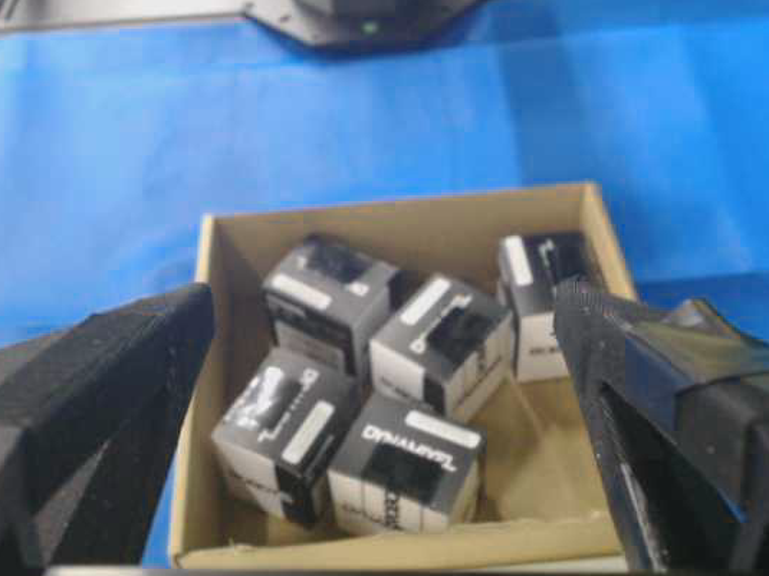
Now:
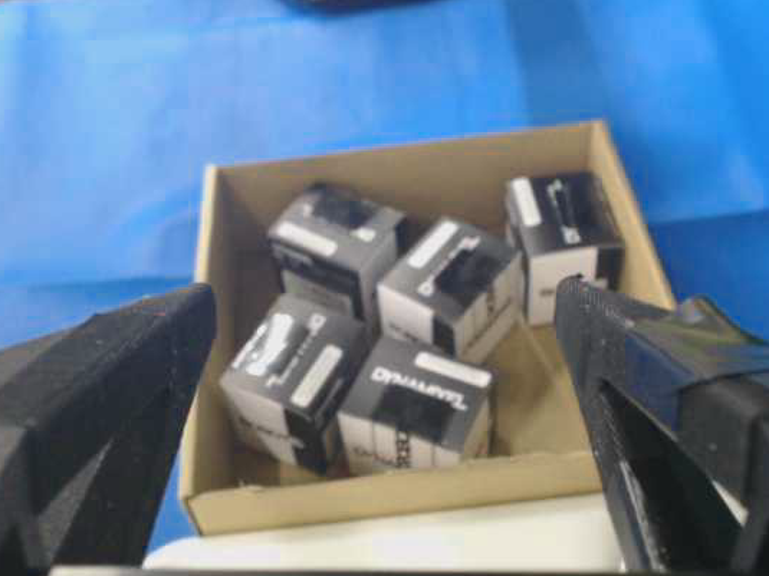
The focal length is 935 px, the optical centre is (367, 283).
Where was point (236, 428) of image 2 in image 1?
[226, 481]
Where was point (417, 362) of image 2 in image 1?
[407, 421]
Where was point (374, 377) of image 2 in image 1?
[365, 434]
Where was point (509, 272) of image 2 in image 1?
[500, 330]
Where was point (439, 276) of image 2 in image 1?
[430, 333]
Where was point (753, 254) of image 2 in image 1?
[740, 318]
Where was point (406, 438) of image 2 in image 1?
[395, 498]
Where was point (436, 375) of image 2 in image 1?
[426, 435]
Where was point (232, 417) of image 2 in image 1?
[222, 470]
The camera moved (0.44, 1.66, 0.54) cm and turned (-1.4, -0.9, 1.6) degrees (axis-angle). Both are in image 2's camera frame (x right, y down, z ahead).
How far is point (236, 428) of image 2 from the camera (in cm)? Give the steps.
In image 1: (226, 481)
Lens distortion: small
With the camera's turn undone = (226, 481) rotated by (1.4, 0.9, -1.6) degrees = (247, 460)
Parallax in y = 460 - 428 = 32 px
Pixels from centre = 460 - 283 = 177 px
Depth = (focal length * move down - pixels from centre * move ahead) / parallax = (935 * 1.66 - 177 * 0.54) / 32 = (1552.1 - 95.58) / 32 = 1456.52 / 32 = 45.5 cm
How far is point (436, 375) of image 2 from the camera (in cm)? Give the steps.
In image 1: (426, 435)
Lens distortion: small
With the camera's turn undone = (426, 435) rotated by (1.4, 0.9, -1.6) degrees = (444, 410)
Parallax in y = 410 - 375 = 35 px
Pixels from centre = 410 - 283 = 127 px
Depth = (focal length * move down - pixels from centre * move ahead) / parallax = (935 * 1.66 - 127 * 0.54) / 35 = (1552.1 - 68.58) / 35 = 1483.52 / 35 = 42.4 cm
